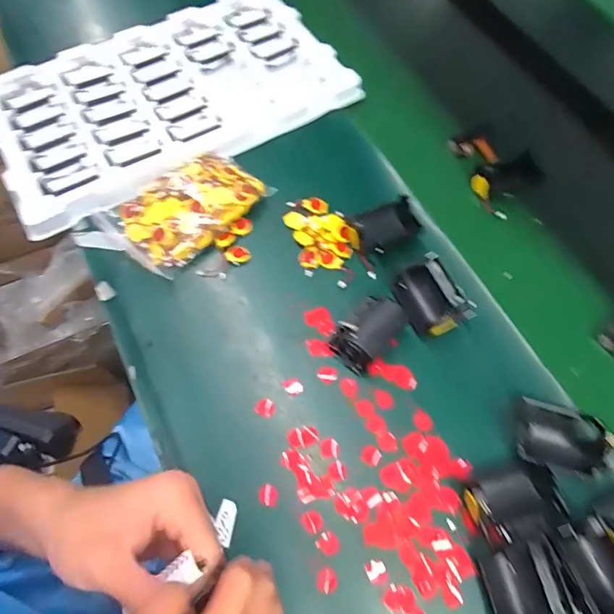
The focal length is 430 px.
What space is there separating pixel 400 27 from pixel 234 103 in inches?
19.42

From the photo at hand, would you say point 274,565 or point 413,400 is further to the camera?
point 413,400

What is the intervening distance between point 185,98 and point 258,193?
178 millimetres

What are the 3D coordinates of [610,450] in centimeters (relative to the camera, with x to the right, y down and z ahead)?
(24.7, 11.7, 35.0)

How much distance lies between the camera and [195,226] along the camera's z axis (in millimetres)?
448

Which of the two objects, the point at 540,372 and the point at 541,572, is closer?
the point at 541,572

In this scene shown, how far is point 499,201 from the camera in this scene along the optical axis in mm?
491

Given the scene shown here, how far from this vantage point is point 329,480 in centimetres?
37.5

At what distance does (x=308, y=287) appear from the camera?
0.45 meters

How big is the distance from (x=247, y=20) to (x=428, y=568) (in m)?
0.68

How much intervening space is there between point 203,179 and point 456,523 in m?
0.41

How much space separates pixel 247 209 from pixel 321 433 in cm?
24.9

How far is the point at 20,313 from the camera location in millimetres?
843

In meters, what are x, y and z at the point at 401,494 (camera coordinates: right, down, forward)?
(0.082, 0.163, 0.373)

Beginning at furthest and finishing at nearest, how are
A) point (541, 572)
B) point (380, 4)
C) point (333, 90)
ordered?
point (380, 4)
point (333, 90)
point (541, 572)

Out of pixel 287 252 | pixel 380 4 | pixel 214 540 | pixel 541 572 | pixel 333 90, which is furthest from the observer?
pixel 380 4

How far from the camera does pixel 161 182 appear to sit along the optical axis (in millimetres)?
466

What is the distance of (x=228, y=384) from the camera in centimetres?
40.4

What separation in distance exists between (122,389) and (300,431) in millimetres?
629

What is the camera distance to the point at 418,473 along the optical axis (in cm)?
37.9

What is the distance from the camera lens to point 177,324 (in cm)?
42.9

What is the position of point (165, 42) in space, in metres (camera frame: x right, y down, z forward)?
(-0.188, -0.352, 0.570)

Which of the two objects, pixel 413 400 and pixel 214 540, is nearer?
pixel 214 540
